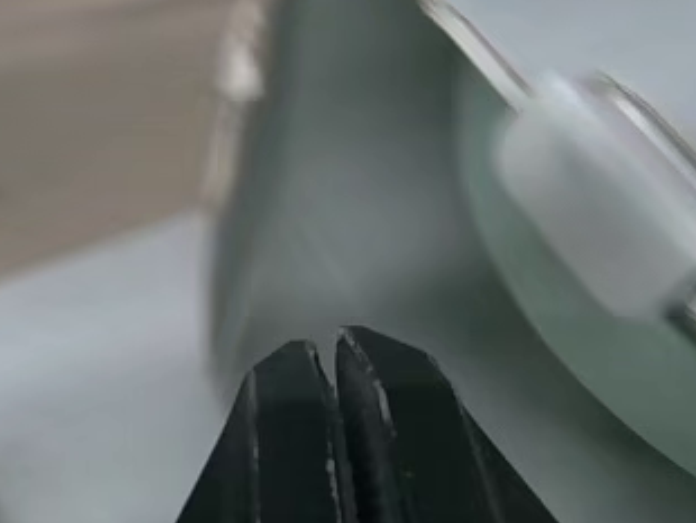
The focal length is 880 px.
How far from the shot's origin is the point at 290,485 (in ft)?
0.219

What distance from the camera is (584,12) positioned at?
0.120 metres

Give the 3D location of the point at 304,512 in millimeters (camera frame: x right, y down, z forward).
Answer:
(-3, 19, 65)

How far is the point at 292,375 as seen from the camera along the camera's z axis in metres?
0.081

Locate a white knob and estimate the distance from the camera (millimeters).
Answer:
[625, 203], 102 millimeters

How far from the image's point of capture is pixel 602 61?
116 mm

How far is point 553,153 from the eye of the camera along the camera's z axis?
10.8 cm

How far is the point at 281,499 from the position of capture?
66 millimetres

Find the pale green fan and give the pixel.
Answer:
(611, 396)

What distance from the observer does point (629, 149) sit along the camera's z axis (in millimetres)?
104

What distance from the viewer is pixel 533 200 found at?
0.112m

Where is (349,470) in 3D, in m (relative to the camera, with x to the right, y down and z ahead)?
(0.000, 0.017, 0.071)
